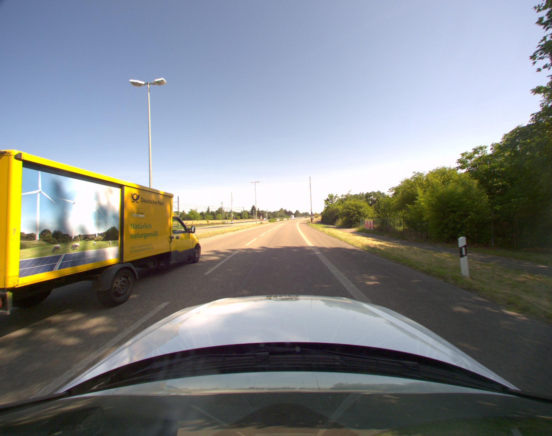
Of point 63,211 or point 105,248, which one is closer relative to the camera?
point 63,211

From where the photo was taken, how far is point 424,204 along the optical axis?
46.1 ft

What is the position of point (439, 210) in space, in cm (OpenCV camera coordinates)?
(1053, -42, 1361)

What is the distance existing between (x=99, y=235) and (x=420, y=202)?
61.3ft

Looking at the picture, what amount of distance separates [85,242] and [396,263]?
297 inches

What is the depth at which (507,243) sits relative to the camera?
13896 mm

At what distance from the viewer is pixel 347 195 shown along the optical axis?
55.7 metres

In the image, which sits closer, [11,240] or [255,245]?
[11,240]

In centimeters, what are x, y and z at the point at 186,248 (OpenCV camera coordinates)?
(-298, 101, 661)

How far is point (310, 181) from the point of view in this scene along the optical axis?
53375 millimetres

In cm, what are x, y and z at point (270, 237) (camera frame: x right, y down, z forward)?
(-75, 158, 1632)

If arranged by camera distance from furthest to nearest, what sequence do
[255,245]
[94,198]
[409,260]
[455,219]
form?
[455,219], [255,245], [409,260], [94,198]

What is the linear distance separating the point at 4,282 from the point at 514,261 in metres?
13.4

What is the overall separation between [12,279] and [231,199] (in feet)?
209

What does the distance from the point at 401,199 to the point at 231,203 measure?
52.9 meters

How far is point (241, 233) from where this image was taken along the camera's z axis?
21500 millimetres

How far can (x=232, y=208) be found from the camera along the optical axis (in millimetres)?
64655

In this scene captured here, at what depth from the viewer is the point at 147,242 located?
14.5ft

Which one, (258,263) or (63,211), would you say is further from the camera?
(258,263)

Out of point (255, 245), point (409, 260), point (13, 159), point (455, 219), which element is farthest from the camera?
point (455, 219)

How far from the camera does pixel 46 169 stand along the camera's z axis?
259 centimetres

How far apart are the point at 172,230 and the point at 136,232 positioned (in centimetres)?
160
